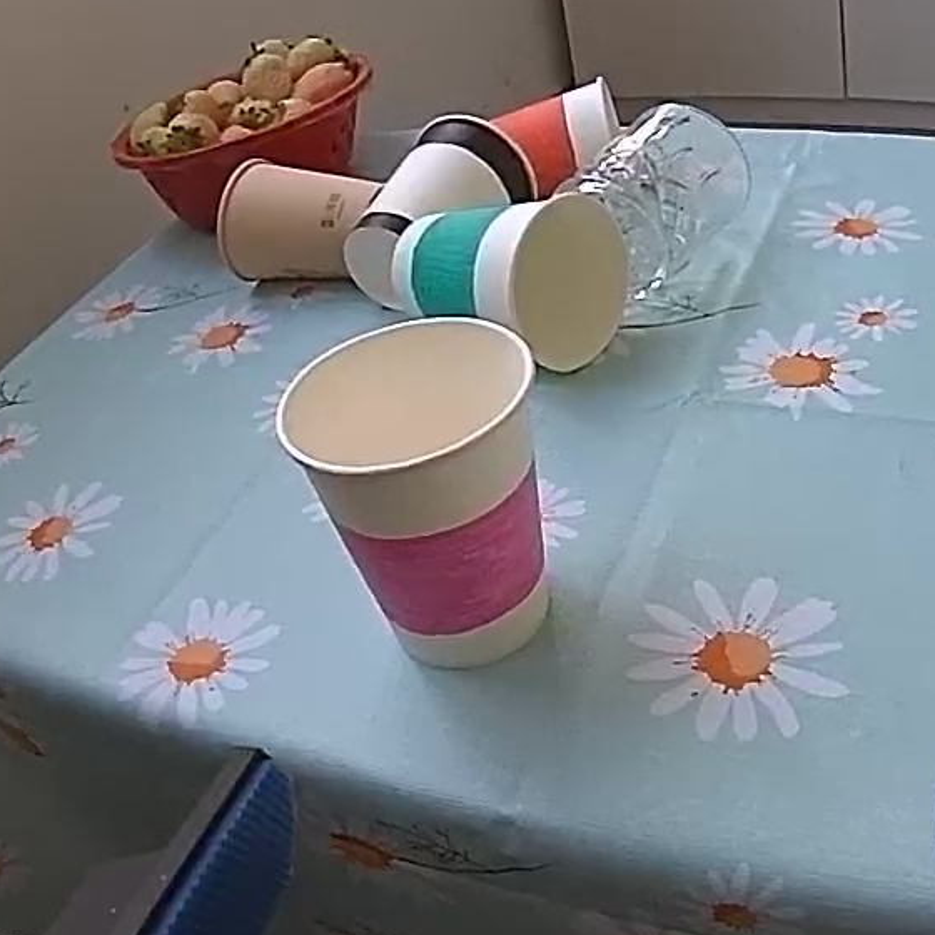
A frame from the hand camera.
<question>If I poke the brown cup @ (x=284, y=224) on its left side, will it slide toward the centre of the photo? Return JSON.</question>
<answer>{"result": "yes"}</answer>
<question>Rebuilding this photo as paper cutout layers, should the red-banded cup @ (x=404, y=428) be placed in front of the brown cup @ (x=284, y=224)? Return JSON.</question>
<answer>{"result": "yes"}</answer>
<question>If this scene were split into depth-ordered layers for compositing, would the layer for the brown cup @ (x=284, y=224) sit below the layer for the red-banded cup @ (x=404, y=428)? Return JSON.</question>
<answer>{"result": "yes"}</answer>
